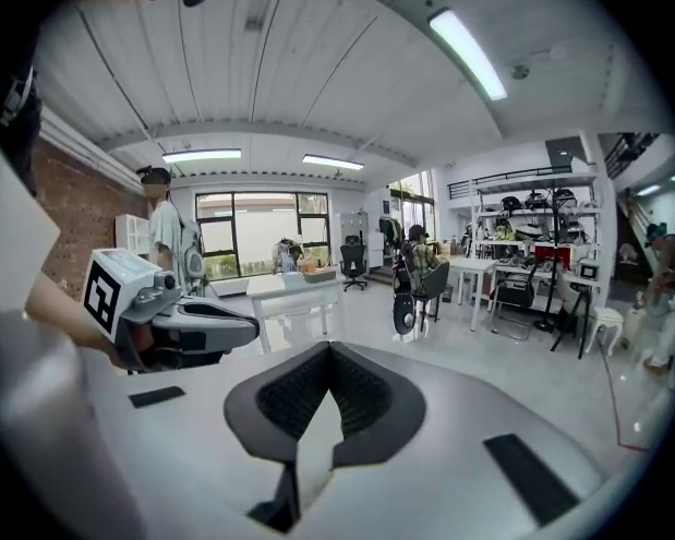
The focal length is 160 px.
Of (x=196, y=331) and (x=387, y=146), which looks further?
(x=387, y=146)

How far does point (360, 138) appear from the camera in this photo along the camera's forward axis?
7.833ft

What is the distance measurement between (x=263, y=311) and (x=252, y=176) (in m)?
3.613

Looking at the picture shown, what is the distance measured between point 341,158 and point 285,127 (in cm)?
162.8

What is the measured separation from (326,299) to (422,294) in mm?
1091

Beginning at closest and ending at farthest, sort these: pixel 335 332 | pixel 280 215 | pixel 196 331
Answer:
pixel 196 331 < pixel 335 332 < pixel 280 215

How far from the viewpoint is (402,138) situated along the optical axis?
7.642ft

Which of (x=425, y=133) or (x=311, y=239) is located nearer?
(x=425, y=133)

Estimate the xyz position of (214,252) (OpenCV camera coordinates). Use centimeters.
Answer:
(-309.0, -41.9, 351.8)

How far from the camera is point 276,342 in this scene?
5.935ft

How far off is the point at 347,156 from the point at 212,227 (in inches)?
143.35

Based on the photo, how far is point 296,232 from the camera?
14.618 feet

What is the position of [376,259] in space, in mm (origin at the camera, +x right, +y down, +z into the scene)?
(1189, -329, 4889)

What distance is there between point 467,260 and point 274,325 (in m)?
2.922

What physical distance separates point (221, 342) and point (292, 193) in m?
4.817

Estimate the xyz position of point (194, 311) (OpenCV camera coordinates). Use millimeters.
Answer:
(-170, 51, 156)

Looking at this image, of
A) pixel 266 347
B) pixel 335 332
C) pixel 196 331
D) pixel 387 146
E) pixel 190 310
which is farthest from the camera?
pixel 387 146

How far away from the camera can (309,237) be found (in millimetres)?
4632

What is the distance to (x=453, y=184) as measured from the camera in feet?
16.507

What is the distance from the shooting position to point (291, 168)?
3.437 meters

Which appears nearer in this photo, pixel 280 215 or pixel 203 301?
pixel 203 301

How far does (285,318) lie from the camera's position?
97.14 inches

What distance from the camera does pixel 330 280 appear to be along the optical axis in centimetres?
135.6
